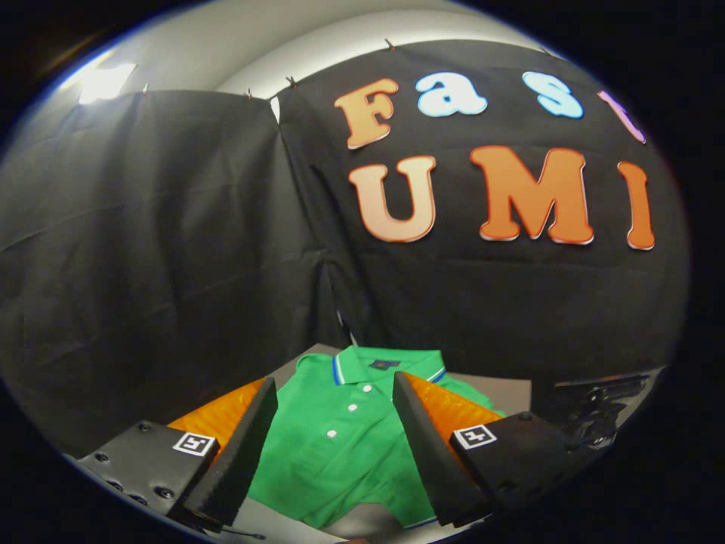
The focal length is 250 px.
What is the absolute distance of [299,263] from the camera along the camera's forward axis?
108.2 cm

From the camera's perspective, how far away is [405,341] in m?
1.099

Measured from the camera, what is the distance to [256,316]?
2.981ft

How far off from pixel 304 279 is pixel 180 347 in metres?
0.636

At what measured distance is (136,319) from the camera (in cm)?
52.9

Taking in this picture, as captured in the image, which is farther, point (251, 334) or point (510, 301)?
point (251, 334)

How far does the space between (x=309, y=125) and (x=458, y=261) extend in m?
0.992

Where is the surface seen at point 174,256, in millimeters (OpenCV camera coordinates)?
(-622, -68, 650)

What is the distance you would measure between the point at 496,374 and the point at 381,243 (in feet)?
2.599

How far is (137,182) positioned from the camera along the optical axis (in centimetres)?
51.4

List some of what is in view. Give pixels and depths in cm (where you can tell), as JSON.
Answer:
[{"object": "black cloth wall", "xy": [145, 249], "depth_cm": 56.6}, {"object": "green polo shirt", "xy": [342, 438]}]

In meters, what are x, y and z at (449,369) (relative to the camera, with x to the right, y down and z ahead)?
(0.400, 0.484, 0.975)

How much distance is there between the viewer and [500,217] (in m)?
0.681

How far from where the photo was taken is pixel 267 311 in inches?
37.47

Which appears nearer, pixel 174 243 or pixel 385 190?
pixel 174 243

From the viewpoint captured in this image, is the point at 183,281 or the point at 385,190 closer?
the point at 183,281

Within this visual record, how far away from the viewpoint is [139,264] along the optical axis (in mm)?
549

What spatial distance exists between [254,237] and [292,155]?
1.749 ft
